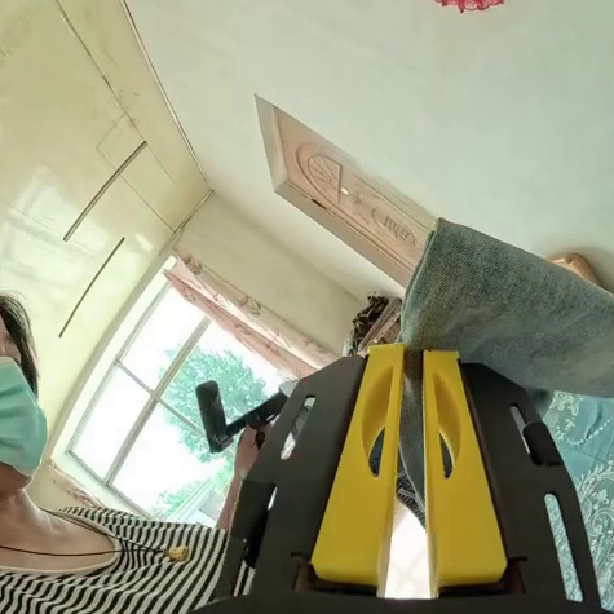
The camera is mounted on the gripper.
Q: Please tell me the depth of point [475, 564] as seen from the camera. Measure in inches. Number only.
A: 1.9
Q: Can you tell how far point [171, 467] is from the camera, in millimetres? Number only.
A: 3607
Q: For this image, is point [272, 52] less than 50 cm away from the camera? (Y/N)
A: N
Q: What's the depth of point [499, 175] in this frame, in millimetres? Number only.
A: 839
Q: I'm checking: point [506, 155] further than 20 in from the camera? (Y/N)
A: Y
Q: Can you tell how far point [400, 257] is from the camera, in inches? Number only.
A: 79.1
